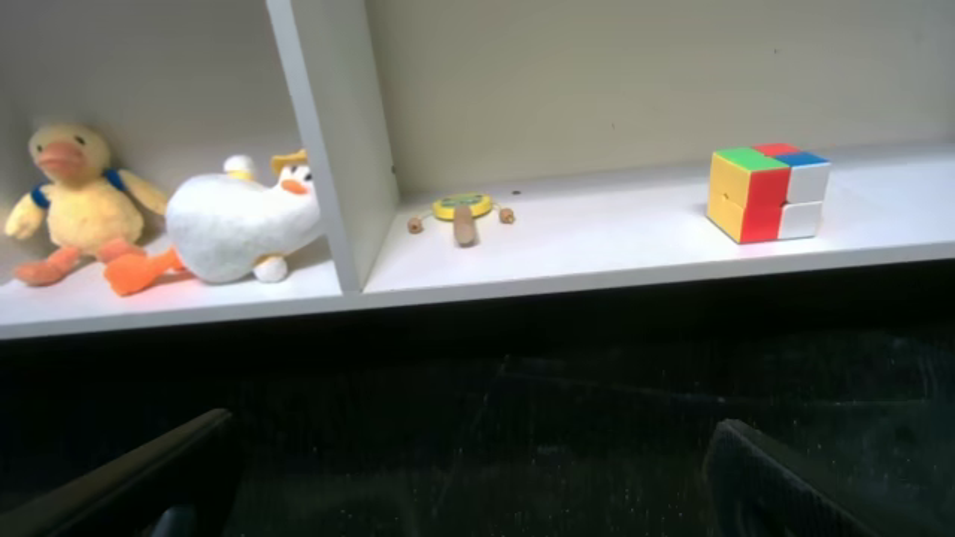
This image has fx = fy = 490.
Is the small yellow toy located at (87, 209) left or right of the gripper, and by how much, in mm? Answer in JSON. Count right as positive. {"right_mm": -329}
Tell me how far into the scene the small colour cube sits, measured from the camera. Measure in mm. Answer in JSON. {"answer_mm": 301}
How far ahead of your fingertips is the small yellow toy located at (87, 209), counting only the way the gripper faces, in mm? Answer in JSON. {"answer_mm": 261}
